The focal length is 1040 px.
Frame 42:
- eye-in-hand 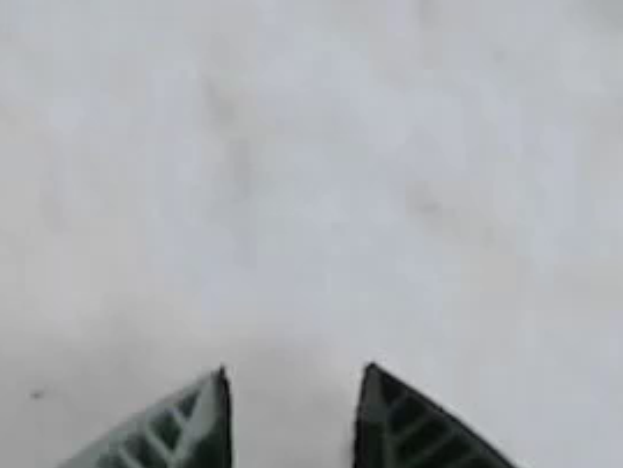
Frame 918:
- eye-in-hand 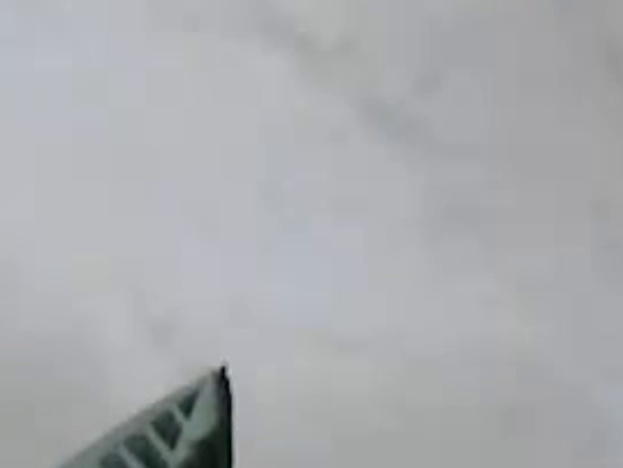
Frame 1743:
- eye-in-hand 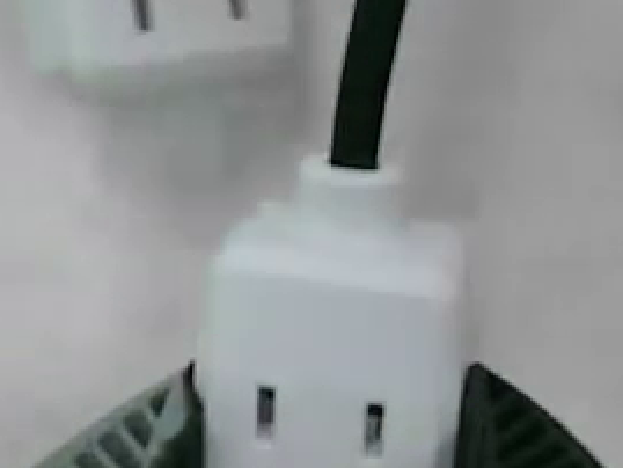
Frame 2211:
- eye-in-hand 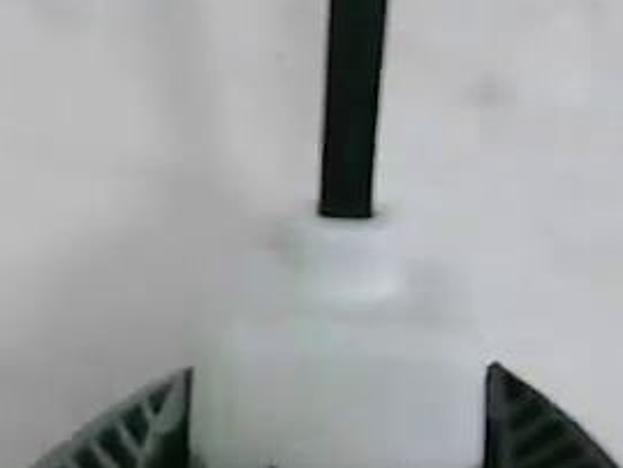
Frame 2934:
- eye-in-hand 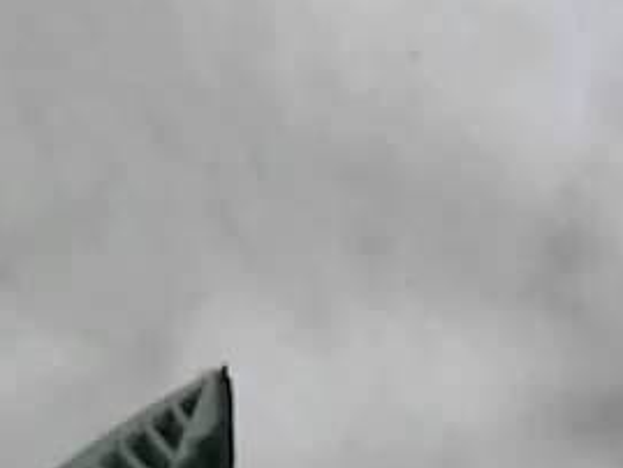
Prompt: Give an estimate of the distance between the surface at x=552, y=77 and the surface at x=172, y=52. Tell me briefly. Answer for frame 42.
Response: That's roughly 53 millimetres.

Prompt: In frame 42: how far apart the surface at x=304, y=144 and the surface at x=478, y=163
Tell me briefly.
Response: I get 24 millimetres.

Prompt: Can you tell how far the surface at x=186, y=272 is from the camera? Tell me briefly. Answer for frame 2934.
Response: The surface at x=186, y=272 sits about 129 millimetres away.

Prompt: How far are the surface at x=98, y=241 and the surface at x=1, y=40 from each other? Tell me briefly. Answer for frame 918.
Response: Approximately 40 millimetres.

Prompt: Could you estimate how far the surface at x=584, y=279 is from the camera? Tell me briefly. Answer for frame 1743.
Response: Depth: 144 millimetres.

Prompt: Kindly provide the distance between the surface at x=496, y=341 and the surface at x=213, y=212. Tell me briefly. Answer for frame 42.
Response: Roughly 42 millimetres.

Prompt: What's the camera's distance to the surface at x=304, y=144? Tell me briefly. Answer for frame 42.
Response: Around 145 millimetres.

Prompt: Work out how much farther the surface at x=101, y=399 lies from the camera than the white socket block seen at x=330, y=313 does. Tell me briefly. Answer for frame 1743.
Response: Something like 51 millimetres.

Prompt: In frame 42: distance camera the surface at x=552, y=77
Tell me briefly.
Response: The surface at x=552, y=77 sits about 141 millimetres away.

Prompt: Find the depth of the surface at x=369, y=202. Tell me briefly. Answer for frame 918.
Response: About 177 millimetres from the camera.

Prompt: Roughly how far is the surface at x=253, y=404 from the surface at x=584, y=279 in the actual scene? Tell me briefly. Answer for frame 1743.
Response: Somewhere around 55 millimetres.

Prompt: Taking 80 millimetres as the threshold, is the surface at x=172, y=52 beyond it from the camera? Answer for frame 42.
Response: Yes

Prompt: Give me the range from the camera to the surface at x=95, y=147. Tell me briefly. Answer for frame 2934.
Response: 123 millimetres.

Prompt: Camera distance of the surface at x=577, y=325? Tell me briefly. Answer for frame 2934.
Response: I'd say 130 millimetres.

